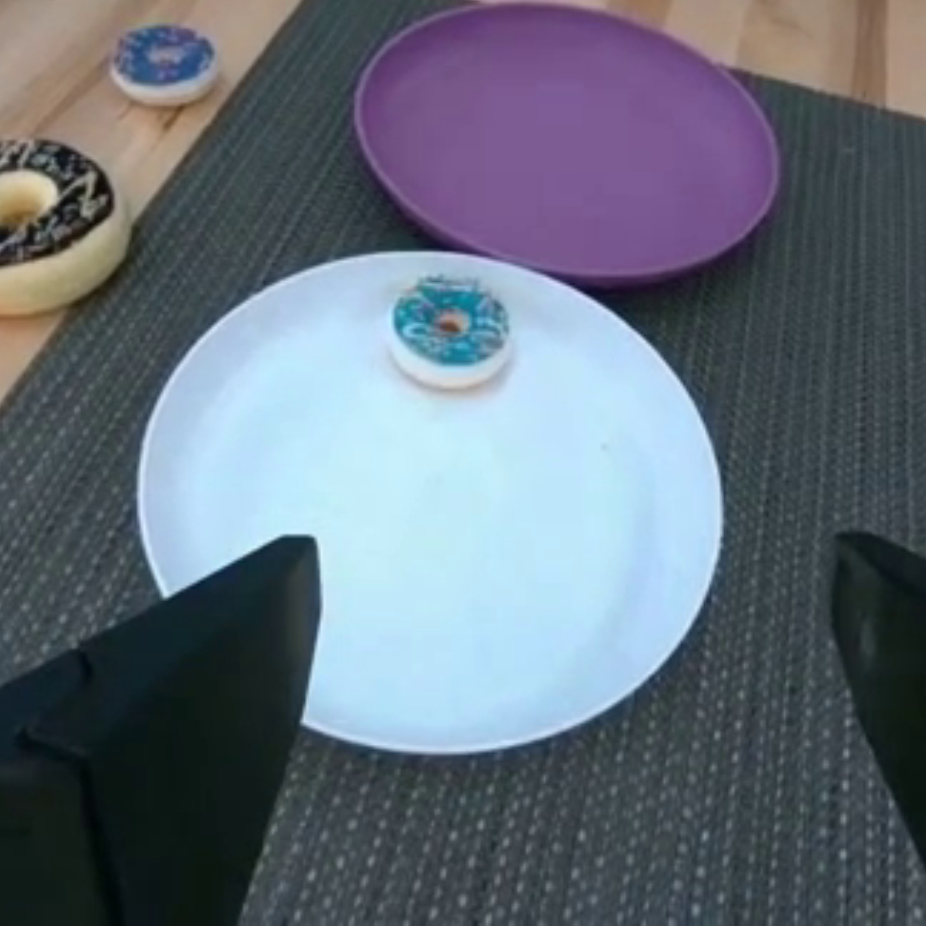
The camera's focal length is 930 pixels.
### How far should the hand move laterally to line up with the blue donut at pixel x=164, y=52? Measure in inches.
left by 6.7

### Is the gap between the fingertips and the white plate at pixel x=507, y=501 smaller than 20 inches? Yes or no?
yes

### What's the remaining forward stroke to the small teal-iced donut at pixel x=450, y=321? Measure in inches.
9.9

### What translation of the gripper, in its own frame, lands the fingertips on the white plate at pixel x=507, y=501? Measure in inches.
left by 0.3, down by 3.3, forward by 8.1

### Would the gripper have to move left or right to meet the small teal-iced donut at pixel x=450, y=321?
left

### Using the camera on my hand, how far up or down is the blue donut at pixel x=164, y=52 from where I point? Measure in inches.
up by 2.8

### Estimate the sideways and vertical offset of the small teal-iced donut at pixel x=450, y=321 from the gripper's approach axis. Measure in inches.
left by 1.2, down by 1.2

